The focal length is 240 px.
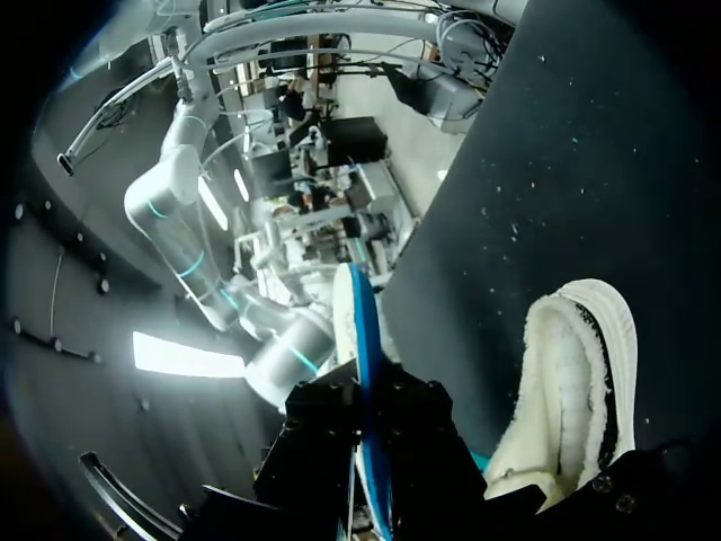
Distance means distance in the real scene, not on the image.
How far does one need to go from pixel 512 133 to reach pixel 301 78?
14.731 feet

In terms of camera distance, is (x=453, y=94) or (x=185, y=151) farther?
(x=453, y=94)

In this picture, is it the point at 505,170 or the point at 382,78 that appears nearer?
the point at 505,170

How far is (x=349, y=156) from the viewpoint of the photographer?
2.014 metres

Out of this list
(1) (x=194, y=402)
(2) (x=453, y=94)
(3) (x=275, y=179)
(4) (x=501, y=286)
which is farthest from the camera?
(1) (x=194, y=402)

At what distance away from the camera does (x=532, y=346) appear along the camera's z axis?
130 mm

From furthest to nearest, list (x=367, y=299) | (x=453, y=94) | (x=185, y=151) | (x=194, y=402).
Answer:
(x=194, y=402) → (x=453, y=94) → (x=185, y=151) → (x=367, y=299)

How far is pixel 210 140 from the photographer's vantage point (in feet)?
13.540

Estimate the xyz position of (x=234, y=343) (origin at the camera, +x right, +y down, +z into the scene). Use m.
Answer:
(-3.007, 1.474, 4.651)

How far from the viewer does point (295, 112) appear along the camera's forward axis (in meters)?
3.204

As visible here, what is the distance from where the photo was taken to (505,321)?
0.700 ft

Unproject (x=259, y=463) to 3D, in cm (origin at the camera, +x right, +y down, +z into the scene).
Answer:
(-235.7, 404.6, 360.6)

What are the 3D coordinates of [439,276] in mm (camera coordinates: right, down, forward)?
(102, -2, 327)

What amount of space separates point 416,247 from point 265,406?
6.360m

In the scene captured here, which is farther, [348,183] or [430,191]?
[348,183]

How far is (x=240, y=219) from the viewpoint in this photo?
5735 millimetres

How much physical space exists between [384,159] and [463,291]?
83.97 inches

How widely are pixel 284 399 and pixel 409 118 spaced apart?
6.001 feet

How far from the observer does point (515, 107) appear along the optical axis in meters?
0.121

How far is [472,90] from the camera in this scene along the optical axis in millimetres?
621

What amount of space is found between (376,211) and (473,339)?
6.123 feet

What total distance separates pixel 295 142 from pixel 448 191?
3.645m

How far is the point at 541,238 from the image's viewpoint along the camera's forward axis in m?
0.148
